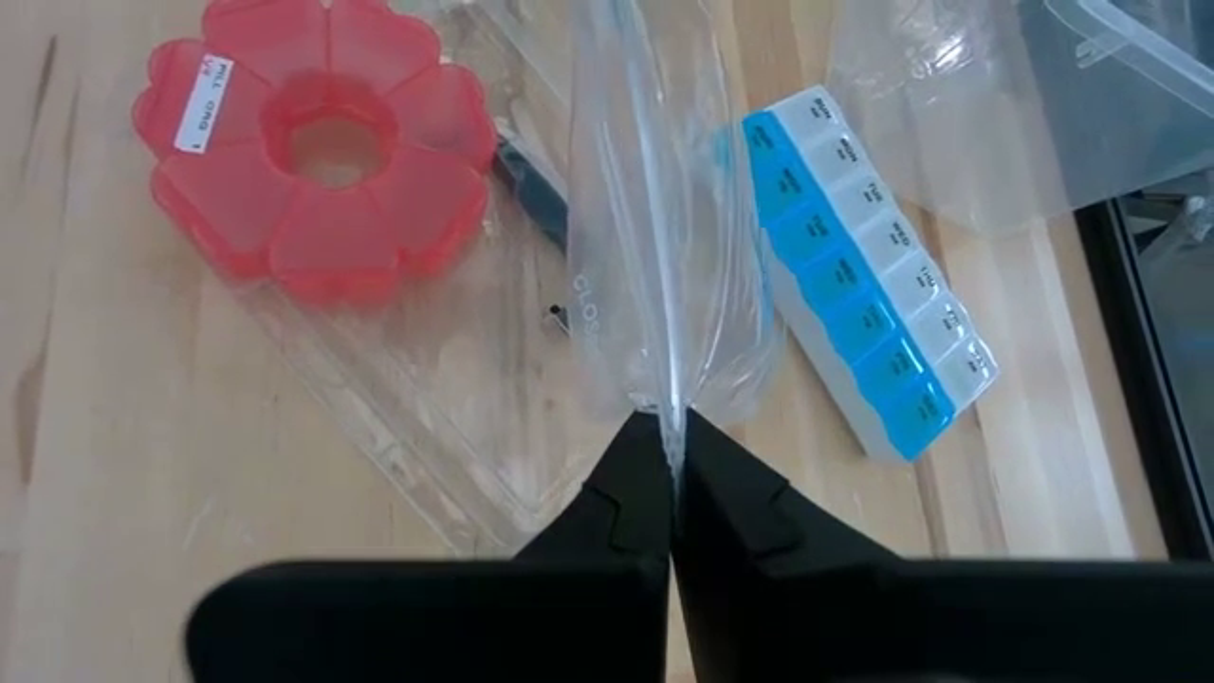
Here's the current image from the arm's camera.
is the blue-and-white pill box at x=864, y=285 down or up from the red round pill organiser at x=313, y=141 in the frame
down

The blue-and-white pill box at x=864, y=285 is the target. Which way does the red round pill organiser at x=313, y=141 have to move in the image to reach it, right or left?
right

